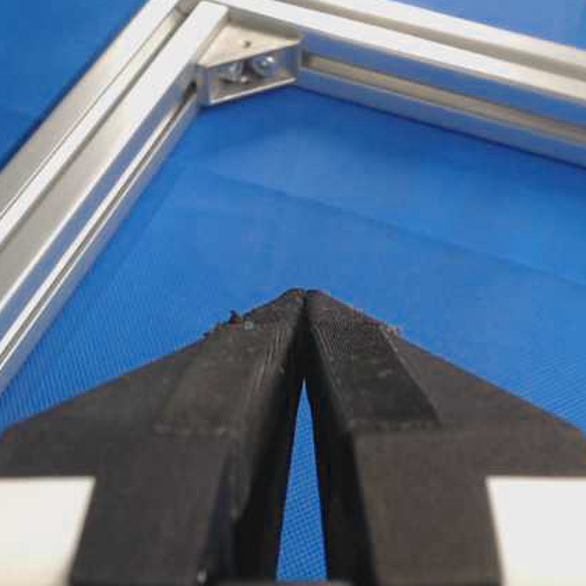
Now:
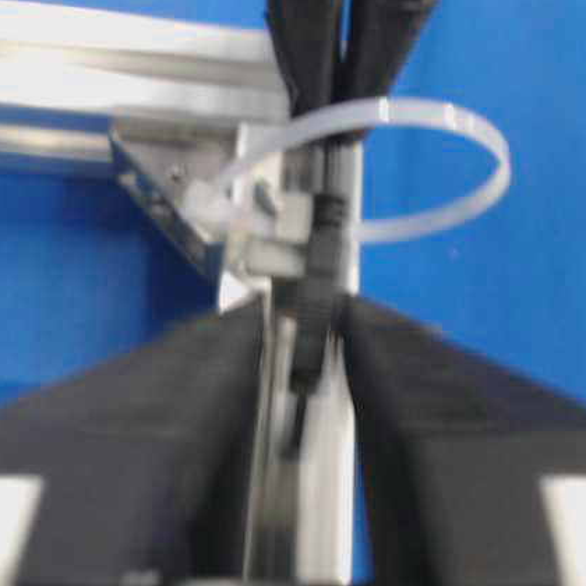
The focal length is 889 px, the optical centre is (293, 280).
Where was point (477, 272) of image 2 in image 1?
out of view
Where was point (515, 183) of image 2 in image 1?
out of view
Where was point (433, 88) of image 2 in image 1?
out of view
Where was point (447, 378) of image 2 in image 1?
on the gripper
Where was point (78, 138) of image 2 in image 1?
out of view
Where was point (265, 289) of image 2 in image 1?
out of view
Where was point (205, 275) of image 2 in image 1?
out of view
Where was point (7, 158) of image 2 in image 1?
out of view
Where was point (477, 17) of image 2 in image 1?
out of view
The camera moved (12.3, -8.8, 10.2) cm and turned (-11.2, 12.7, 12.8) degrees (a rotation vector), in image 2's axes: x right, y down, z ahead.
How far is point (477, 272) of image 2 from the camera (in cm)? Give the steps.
Same point in image 1: out of view, so can't triangulate
Depth by eye ≈ 22.3 cm
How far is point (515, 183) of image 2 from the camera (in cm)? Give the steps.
Same point in image 1: out of view, so can't triangulate
Depth by eye ≈ 23.8 cm
